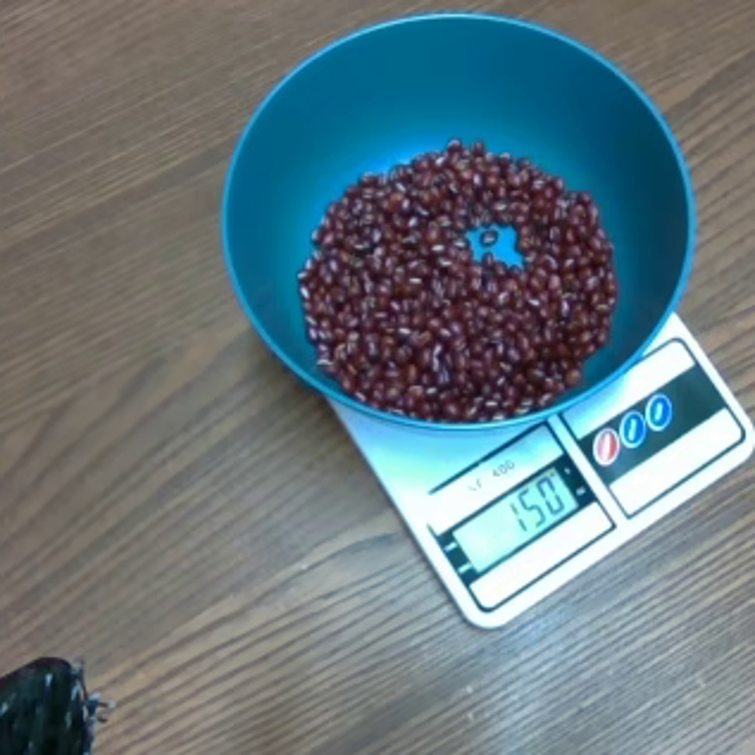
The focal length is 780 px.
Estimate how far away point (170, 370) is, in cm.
36.5
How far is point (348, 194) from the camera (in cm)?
33.9
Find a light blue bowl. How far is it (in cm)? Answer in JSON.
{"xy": [458, 217], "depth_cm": 33.7}
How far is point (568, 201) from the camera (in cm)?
33.6
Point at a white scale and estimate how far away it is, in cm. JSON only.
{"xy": [539, 506], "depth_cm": 33.1}
